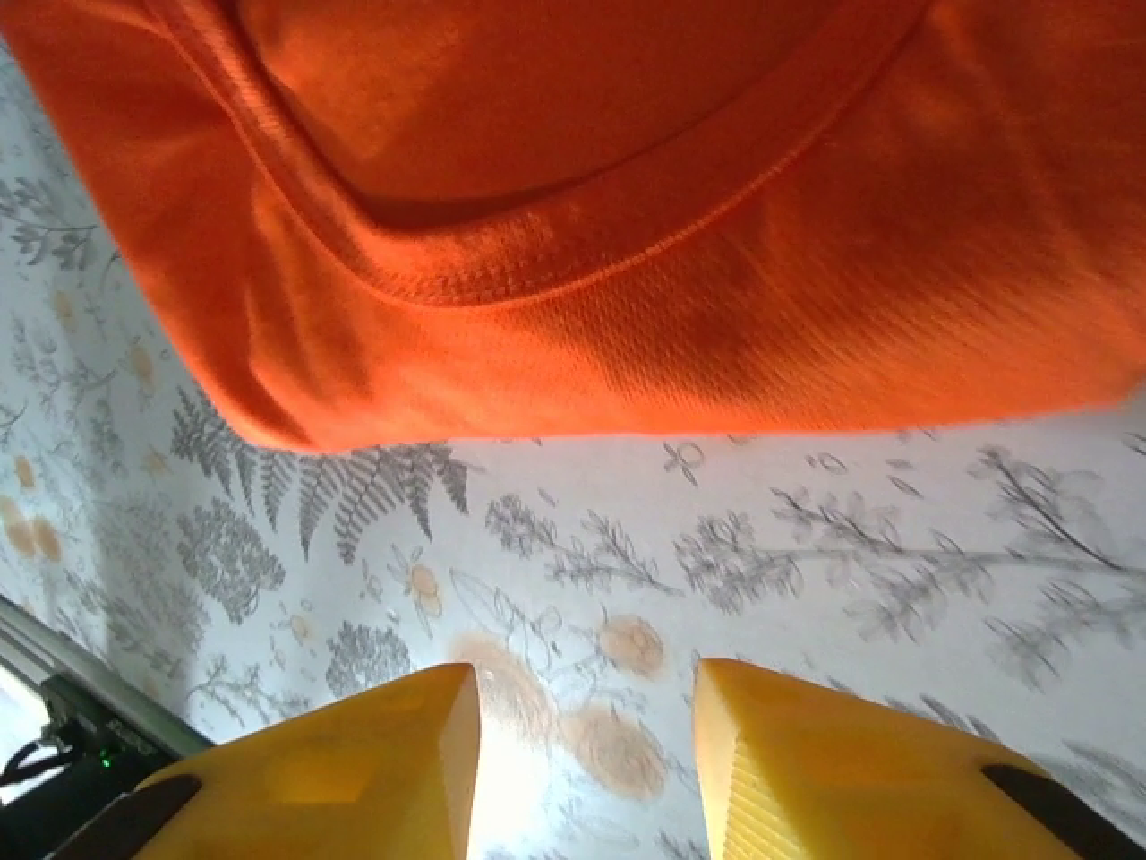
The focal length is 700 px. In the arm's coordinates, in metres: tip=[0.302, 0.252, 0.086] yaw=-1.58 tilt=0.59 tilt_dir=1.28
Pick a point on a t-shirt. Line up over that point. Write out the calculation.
T-shirt: pixel (627, 215)
Where the gripper would land: (764, 512)
Offset right in the image: about -0.010 m
Offset up in the image: about 0.061 m
Image right, in the arm's axes = (cos(yaw), sin(yaw)) = (cos(-1.58), sin(-1.58)) = (-0.009, -1.000)
Image up, in the arm's axes = (-sin(yaw), cos(yaw)) = (1.000, -0.009)
Move = offset right * image right + offset up * image up = -0.010 * (-0.009, -1.000) + 0.061 * (1.000, -0.009) = (0.061, 0.009) m
Goal = tip + move = (0.302, 0.252) + (0.061, 0.009) = (0.363, 0.261) m
Length of the move = sqrt(0.061^2 + 0.009^2) = 0.062 m
Lined up to begin with (within 0.02 m)? 0.062 >= 0.02, so no
